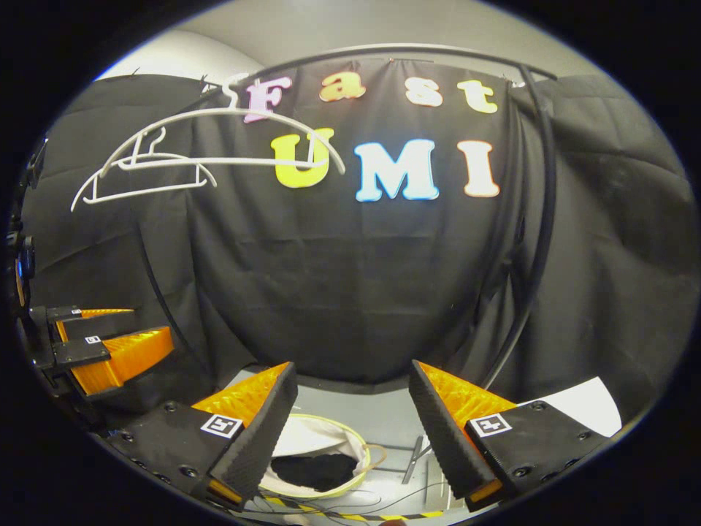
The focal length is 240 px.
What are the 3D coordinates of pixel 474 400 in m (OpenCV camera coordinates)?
(0.059, 0.074, 0.081)

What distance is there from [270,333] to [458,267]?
97.1 centimetres

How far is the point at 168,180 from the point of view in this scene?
0.90 metres

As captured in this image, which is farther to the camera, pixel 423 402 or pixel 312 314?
pixel 312 314

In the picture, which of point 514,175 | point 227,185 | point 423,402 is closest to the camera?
point 423,402

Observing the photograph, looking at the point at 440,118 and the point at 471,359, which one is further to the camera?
the point at 471,359

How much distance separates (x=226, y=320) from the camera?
111.1cm

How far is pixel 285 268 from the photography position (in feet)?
3.36

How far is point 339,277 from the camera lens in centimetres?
100.4

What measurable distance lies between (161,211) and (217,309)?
65.7 centimetres

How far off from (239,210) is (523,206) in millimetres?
1277

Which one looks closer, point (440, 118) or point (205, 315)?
point (440, 118)

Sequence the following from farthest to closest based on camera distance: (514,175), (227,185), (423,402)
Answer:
(227,185) → (514,175) → (423,402)

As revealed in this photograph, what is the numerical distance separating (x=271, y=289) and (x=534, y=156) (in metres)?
1.37

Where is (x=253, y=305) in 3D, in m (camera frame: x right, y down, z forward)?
(-0.484, 0.235, 1.079)

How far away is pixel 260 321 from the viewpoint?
1.10 metres

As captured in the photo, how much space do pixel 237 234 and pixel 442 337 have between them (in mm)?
1179

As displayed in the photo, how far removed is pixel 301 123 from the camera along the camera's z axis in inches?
35.93

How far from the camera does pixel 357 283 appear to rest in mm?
1000

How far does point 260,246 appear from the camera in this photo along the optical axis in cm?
102.4

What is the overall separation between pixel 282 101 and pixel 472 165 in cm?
99.7

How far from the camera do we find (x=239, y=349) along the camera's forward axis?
115.0 centimetres

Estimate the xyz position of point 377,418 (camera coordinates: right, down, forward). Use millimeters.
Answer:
(121, 812, 852)
